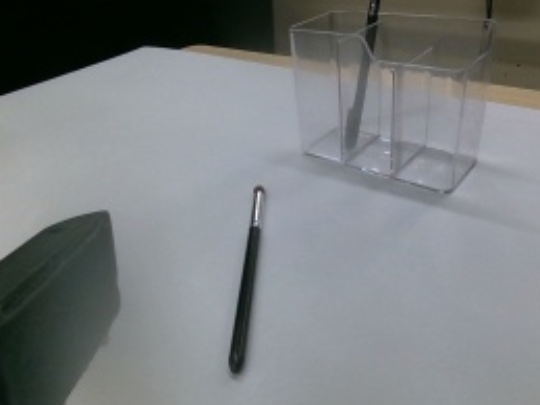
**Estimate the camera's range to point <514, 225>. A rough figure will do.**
~26 centimeters.

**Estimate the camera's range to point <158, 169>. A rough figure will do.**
~38 centimeters.

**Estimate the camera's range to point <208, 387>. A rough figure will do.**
~20 centimeters.

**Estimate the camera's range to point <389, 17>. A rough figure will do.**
~32 centimeters.

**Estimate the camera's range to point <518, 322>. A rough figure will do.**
~21 centimeters.

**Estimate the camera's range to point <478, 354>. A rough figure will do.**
~20 centimeters.

